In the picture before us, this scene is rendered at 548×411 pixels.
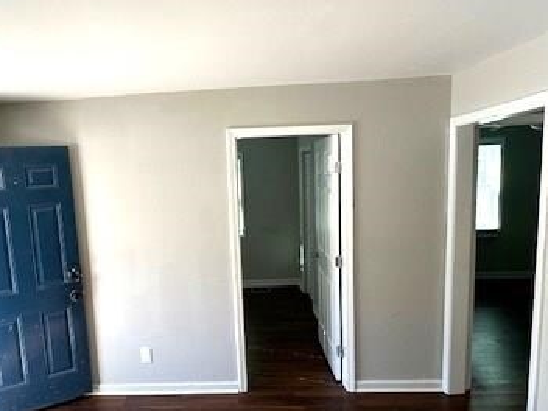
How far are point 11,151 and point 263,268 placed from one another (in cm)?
396

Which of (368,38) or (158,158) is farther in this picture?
(158,158)

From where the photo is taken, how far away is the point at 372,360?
10.1 feet

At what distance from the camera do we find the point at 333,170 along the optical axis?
307cm

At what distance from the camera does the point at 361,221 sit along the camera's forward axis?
298cm

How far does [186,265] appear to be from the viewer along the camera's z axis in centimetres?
293

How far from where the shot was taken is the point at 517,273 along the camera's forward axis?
20.5ft

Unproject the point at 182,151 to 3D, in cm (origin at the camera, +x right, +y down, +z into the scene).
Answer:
(-68, -38, 285)

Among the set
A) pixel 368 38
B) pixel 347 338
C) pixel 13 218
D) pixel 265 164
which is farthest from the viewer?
pixel 265 164

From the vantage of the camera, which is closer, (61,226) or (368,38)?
(368,38)

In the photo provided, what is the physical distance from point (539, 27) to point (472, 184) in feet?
3.68

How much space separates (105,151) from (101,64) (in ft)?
3.02

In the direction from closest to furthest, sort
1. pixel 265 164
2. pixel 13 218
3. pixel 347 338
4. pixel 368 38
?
1. pixel 368 38
2. pixel 13 218
3. pixel 347 338
4. pixel 265 164

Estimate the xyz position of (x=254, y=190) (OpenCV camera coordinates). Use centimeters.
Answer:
(-33, -20, 579)

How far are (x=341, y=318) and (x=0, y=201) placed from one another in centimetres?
256

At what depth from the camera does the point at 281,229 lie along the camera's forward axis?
5875 millimetres

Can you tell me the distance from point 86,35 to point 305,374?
2.92 metres

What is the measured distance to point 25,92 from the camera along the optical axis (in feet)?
8.01

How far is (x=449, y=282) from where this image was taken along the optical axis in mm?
2990

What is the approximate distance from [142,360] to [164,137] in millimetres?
1712

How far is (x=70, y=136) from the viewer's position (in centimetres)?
275

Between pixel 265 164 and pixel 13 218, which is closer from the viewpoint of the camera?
pixel 13 218

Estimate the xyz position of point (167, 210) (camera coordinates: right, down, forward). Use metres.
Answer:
(-0.81, 0.05, 2.88)
